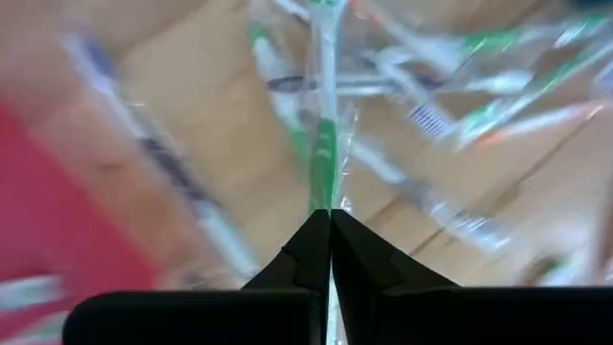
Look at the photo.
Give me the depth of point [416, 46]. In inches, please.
About 7.9 in from the camera.

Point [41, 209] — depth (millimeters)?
Maybe 187 mm.

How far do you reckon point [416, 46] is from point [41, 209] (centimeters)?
Roughly 25.1 cm.

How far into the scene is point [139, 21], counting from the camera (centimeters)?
I'd say 18.3 cm.

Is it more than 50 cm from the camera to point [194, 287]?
No.

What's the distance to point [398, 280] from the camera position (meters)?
The camera is 0.061 m from point [398, 280].

